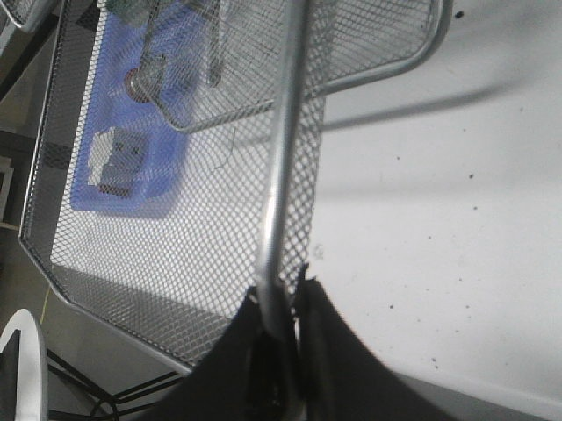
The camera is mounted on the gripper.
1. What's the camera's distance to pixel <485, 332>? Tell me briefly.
The estimated depth of pixel <485, 332> from the camera is 177 millimeters.
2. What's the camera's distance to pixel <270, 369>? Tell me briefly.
The estimated depth of pixel <270, 369> from the camera is 97 millimeters.
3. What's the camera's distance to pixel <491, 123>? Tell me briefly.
The estimated depth of pixel <491, 123> from the camera is 192 millimeters.
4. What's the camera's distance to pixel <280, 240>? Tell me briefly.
The estimated depth of pixel <280, 240> from the camera is 95 millimeters.
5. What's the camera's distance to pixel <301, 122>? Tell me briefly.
The estimated depth of pixel <301, 122> from the camera is 88 millimeters.
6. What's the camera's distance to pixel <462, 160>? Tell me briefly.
The estimated depth of pixel <462, 160> from the camera is 199 millimeters.
